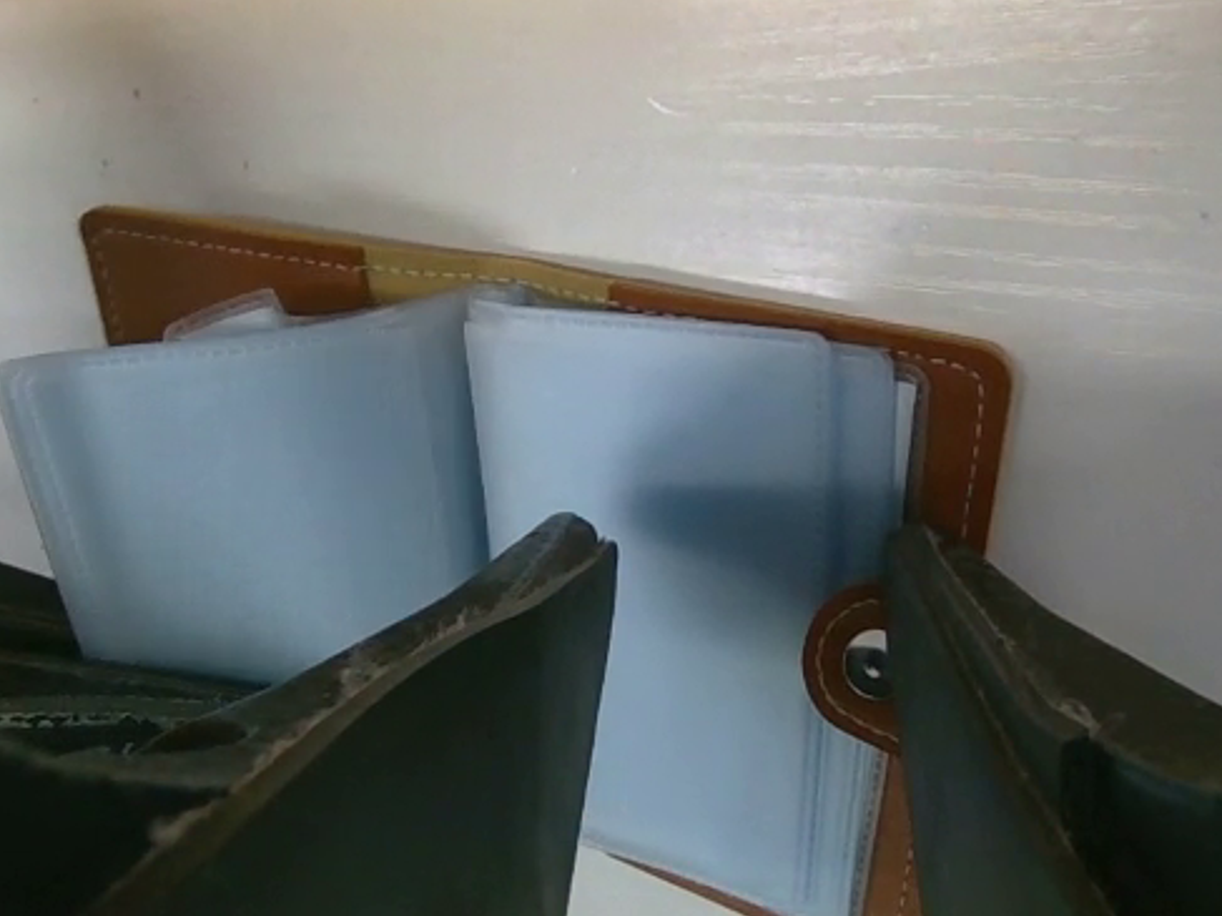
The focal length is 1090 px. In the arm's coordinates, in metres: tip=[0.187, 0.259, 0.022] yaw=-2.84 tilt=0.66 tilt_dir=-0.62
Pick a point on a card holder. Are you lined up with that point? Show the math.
Card holder: at (171, 262)
Where the gripper would land if lowered vertically: (757, 536)
Error right in the image ≈ -0.120 m
Error up in the image ≈ 0.026 m
Image right, in the arm's axes = (cos(yaw), sin(yaw)) = (cos(-2.84), sin(-2.84)) = (-0.955, -0.297)
Image up, in the arm's axes = (-sin(yaw), cos(yaw)) = (0.297, -0.955)
Move = error right * image right + error up * image up = -0.120 * (-0.955, -0.297) + 0.026 * (0.297, -0.955) = (0.122, 0.011) m
Target = tip + move = (0.187, 0.259) + (0.122, 0.011) = (0.309, 0.270) m
Distance to move = sqrt(0.122^2 + 0.011^2) = 0.122 m
Lined up (within 0.02 m)? 0.122 >= 0.02, so no
